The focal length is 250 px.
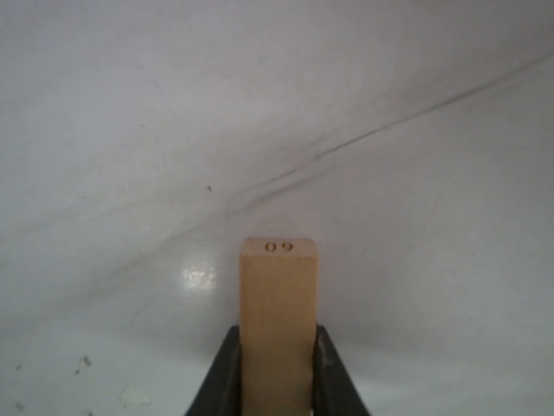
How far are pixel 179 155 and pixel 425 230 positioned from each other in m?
0.088

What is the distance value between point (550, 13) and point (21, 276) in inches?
7.72

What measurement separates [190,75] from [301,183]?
49 millimetres

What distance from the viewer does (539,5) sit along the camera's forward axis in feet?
0.240

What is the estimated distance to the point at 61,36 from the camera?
0.255ft

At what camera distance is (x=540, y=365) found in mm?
99

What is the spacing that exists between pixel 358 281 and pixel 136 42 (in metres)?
0.106

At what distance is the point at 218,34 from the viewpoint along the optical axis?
7.7 cm

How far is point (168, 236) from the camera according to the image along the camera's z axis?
0.092 m

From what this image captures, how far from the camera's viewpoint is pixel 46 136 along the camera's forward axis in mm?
85

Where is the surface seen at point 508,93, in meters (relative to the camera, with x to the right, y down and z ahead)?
(0.073, -0.034, 0.079)

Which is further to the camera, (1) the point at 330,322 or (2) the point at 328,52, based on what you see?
(1) the point at 330,322

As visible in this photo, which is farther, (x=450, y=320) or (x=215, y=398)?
(x=450, y=320)

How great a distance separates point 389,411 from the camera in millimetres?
107

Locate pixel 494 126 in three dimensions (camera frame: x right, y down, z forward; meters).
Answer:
(0.070, -0.025, 0.081)

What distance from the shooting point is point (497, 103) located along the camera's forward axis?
7.9cm
